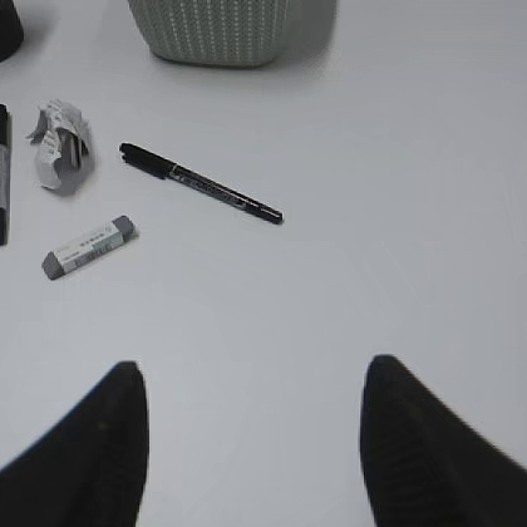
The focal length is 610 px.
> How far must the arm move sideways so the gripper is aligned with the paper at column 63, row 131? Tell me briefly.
About 13.1 centimetres left.
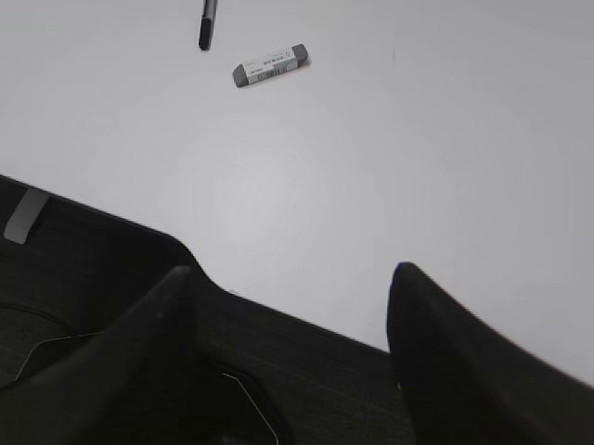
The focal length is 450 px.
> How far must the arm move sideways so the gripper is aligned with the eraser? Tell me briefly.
About 0.6 centimetres left.
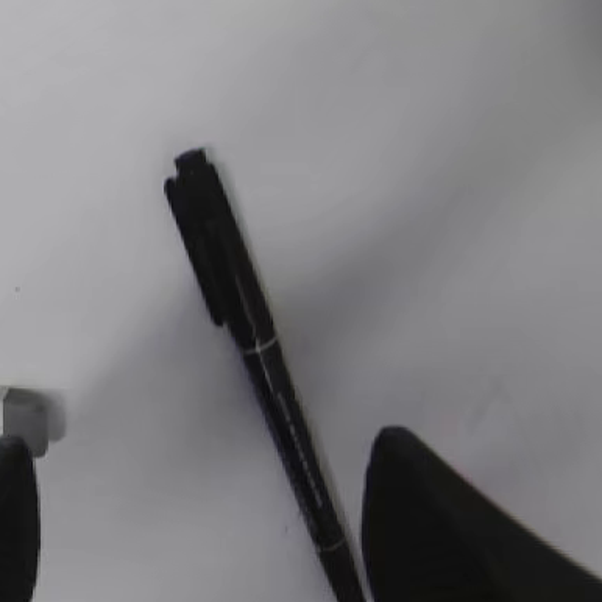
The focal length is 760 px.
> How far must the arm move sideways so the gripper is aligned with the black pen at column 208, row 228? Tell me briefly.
About 0.2 centimetres right.
